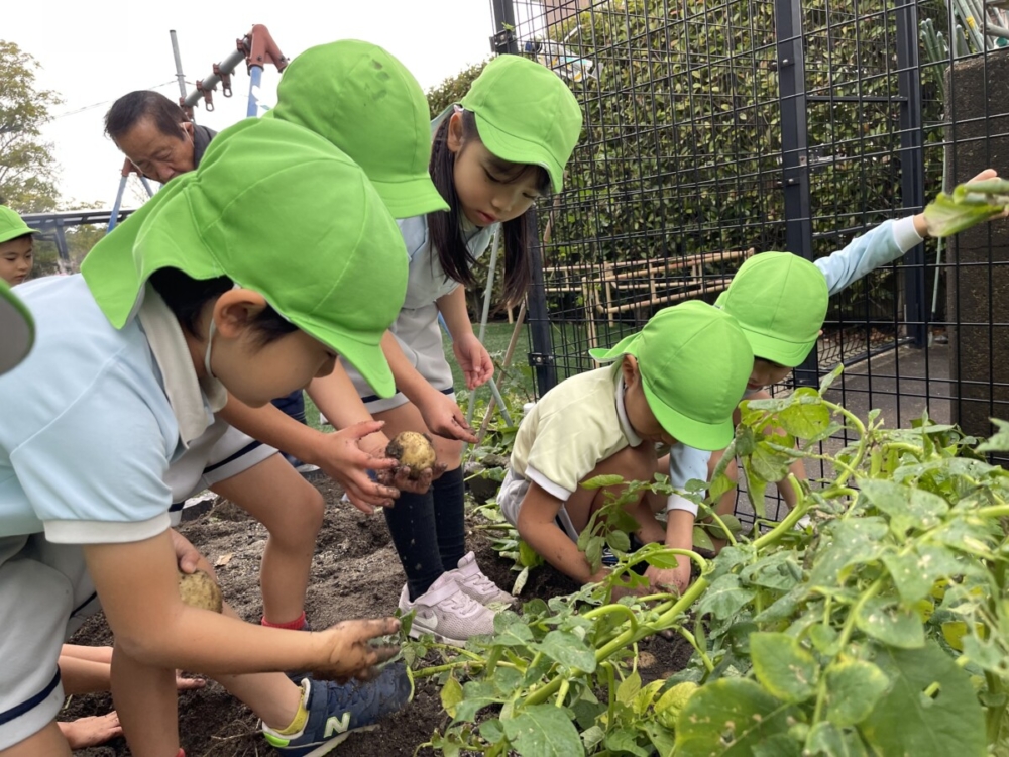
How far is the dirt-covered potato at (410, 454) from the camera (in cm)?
126.1
